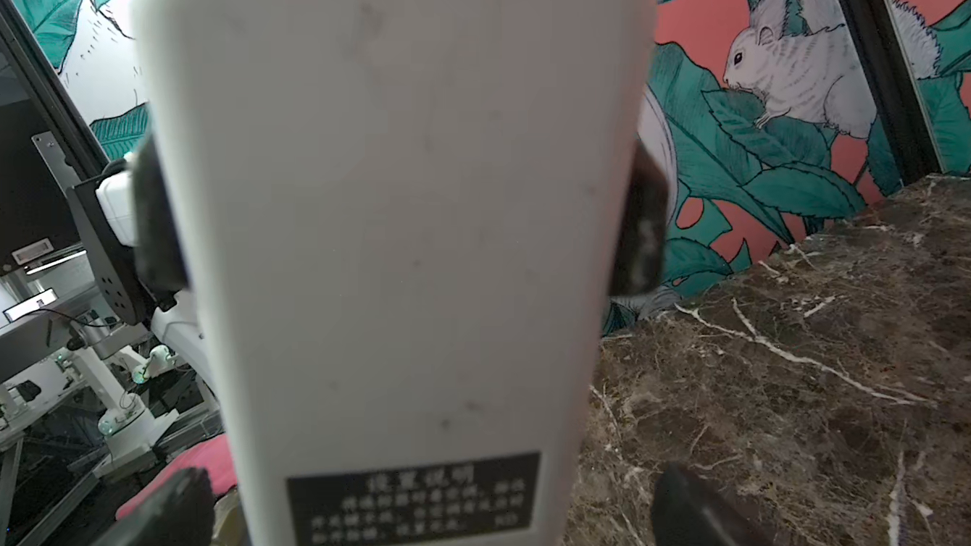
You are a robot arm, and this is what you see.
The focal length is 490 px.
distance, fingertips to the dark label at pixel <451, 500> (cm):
2.3
